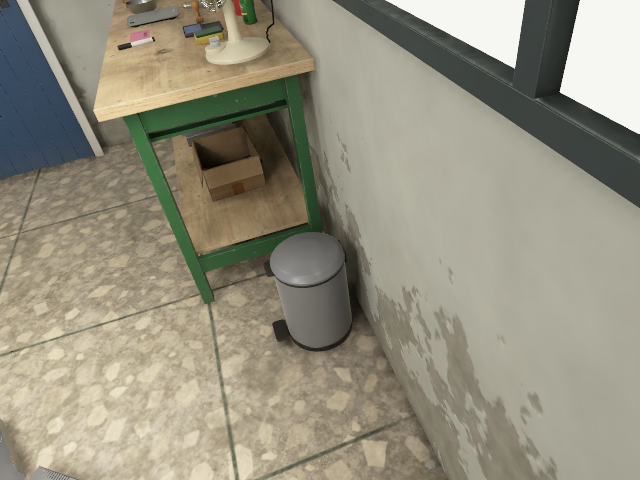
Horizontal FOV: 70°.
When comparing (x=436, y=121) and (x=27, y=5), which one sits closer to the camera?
(x=436, y=121)

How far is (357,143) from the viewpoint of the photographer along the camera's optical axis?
3.944 feet

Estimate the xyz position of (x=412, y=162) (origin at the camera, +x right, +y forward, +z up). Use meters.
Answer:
(0.177, 0.880, 0.148)

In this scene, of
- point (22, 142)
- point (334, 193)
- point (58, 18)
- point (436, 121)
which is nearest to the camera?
point (436, 121)

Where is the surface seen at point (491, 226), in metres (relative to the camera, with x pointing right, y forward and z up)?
(0.248, 0.664, 0.019)

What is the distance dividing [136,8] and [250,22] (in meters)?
0.69

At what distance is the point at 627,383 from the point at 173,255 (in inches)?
77.81

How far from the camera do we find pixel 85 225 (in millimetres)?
2461

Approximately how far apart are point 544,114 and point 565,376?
349mm

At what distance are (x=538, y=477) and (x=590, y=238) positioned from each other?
48.0 centimetres

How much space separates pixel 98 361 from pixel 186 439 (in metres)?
0.54

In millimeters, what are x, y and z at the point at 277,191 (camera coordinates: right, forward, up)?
(-188, 2033, 214)

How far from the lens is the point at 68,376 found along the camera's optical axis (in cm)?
172.2

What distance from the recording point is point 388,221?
3.729 ft

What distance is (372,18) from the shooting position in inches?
30.45

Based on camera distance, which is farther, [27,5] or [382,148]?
[27,5]

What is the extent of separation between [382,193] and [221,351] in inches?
37.59

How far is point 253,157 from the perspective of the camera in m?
1.97

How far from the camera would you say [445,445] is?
4.000 feet

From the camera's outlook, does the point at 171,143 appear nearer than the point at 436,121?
No

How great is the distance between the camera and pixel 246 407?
1.53 metres

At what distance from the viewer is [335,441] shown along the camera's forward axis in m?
1.41

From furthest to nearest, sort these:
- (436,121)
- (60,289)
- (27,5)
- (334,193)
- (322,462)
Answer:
(27,5)
(60,289)
(334,193)
(322,462)
(436,121)
